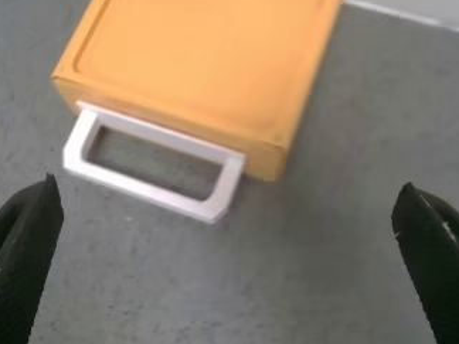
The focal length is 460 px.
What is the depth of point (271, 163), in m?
0.36
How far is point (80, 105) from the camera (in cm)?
38.5
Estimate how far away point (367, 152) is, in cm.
40.9
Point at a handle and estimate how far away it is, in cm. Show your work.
Pixel: (206, 211)
Endpoints: (70, 137), (234, 191)
Apparent span = sqrt((234 - 70)**2 + (191 - 137)**2) = 173 px
Actual span ~ 14.6 cm
Depth = focal length * actual span / apparent span = 460 * 14.6 / 173 = 38.8 cm
